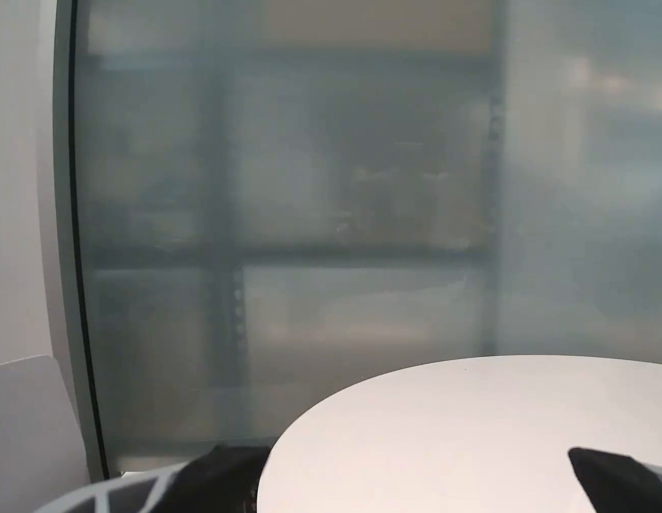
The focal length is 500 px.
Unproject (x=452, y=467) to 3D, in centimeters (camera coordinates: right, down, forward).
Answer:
(13.3, 23.7, 51.9)

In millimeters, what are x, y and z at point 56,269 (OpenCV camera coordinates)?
(-548, 18, 1011)

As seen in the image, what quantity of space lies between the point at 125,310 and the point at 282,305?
34.0cm

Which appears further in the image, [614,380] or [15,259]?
[15,259]

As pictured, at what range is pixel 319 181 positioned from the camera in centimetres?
106.9

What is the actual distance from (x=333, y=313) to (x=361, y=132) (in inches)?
15.31

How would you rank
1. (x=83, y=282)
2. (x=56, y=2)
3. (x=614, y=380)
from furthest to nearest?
(x=83, y=282) > (x=56, y=2) > (x=614, y=380)

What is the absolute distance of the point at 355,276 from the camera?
42.70 inches

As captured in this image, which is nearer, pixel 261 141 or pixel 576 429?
pixel 576 429

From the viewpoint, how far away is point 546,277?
105.2 cm

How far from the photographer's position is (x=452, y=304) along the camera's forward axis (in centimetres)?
107.7

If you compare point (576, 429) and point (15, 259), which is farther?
point (15, 259)

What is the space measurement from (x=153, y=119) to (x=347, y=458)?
81.7cm

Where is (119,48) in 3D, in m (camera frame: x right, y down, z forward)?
(-0.438, -0.429, 1.053)

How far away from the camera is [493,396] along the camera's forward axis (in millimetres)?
740

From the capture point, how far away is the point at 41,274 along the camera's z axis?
1008mm

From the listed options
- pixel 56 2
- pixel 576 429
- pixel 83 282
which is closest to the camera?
pixel 576 429

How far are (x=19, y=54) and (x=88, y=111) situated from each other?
174mm

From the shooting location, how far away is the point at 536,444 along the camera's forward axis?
1.840 ft

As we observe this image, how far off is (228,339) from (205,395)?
0.144 metres

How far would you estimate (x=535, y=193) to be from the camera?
3.409ft

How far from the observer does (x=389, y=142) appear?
41.53 inches

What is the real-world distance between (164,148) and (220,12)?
299mm
